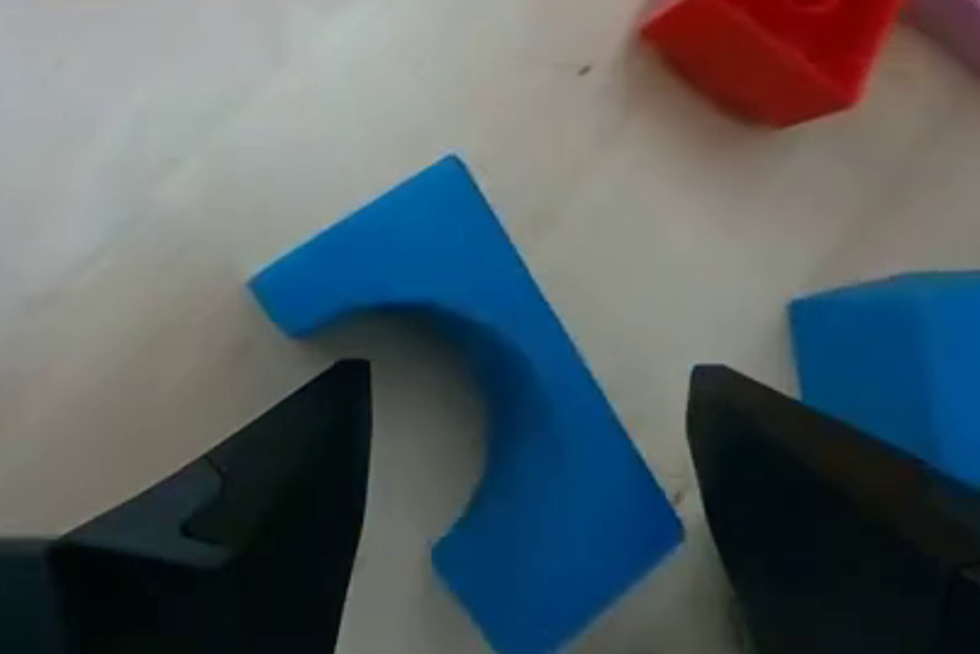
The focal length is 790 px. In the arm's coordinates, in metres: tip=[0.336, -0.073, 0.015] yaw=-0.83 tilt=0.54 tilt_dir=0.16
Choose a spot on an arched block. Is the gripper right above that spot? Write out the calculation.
Arched block: at (559, 455)
Going straight down, the gripper lands at: (473, 391)
Offset right in the image ≈ 0.006 m
Offset up in the image ≈ -0.008 m
Image right, in the arm's axes = (cos(yaw), sin(yaw)) = (cos(-0.83), sin(-0.83)) = (0.675, -0.738)
Image up, in the arm's axes = (-sin(yaw), cos(yaw)) = (0.738, 0.675)
Move = offset right × image right + offset up × image up = 0.006 × (0.675, -0.738) + (-0.008) × (0.738, 0.675) = (-0.002, -0.010) m
Goal = tip + move = (0.336, -0.073) + (-0.002, -0.010) = (0.334, -0.083) m
Length of the move = √((-0.002)² + (-0.010)²) = 0.010 m
Lined up (within 0.02 m)? 0.010 < 0.02, so yes
